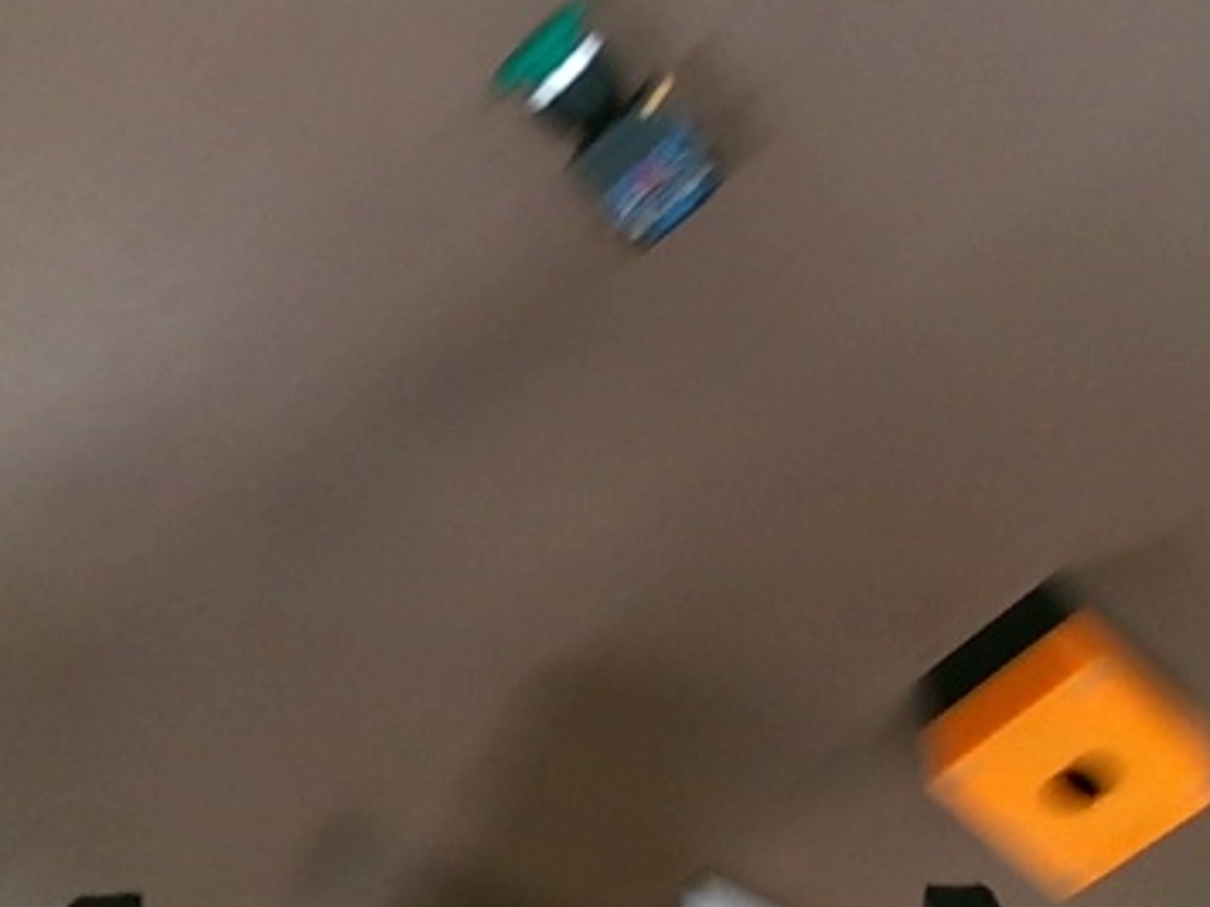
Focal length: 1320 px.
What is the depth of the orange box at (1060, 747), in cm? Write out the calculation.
Physical size ≈ 10.0 cm
Edges: (974, 636), (1141, 852)
Apparent size = √((1141 − 974)² + (852 − 636)²) = 273 px
Distance = focal length × physical size / apparent size = 1320 × 10.0 / 273 = 48.4 cm
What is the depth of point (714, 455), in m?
0.51
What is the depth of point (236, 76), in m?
0.47
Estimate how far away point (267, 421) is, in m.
0.52
